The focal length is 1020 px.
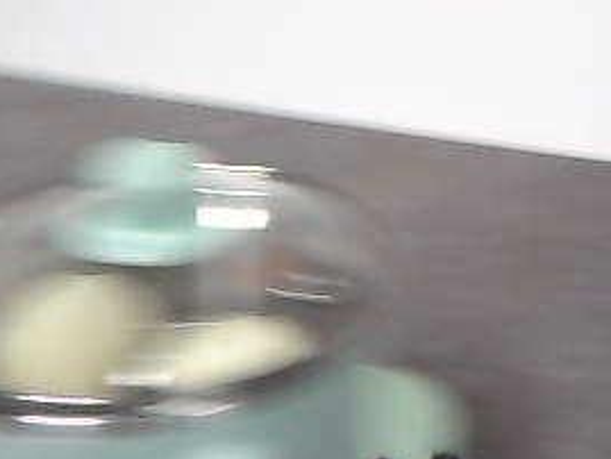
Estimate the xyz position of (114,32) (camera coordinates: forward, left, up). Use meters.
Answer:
(0.930, 0.167, 0.173)

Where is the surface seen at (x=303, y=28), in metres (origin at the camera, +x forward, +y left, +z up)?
(0.842, 0.001, 0.164)

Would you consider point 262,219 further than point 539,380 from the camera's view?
No

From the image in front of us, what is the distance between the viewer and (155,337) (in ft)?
1.28

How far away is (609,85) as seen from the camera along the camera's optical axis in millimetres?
740

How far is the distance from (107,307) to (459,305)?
26.2cm

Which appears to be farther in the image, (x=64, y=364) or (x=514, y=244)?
(x=514, y=244)

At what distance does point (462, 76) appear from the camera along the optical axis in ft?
2.60

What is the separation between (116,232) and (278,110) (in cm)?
55.4

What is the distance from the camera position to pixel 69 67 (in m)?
0.97

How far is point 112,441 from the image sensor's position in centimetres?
29.8

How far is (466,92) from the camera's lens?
797mm

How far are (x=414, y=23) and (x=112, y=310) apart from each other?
47.1cm

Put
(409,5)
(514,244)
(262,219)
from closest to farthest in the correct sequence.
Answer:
1. (262,219)
2. (514,244)
3. (409,5)

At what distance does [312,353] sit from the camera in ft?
1.04

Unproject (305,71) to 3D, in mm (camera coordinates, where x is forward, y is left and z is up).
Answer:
(857, 0, 131)

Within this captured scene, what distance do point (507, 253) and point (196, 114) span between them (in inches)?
13.47

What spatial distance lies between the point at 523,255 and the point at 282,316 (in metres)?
0.30

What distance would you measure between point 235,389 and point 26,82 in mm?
728

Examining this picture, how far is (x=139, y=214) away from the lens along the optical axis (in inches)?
13.28

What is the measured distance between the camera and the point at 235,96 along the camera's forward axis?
2.957 ft

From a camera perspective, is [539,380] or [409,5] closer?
[539,380]

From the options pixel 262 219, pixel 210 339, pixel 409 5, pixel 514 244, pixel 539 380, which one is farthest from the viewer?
pixel 409 5
